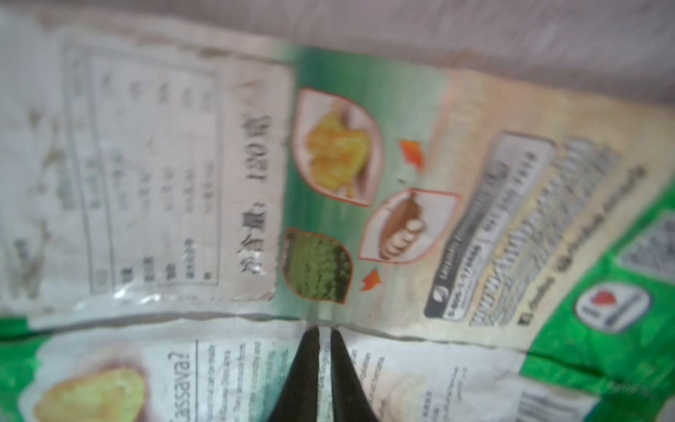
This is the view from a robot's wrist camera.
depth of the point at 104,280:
80 millimetres.
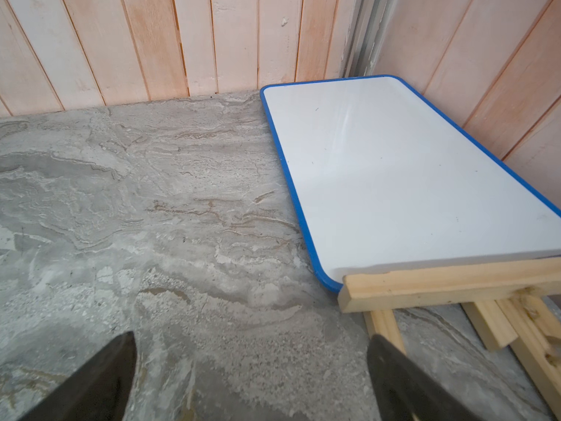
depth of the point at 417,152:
278 millimetres.
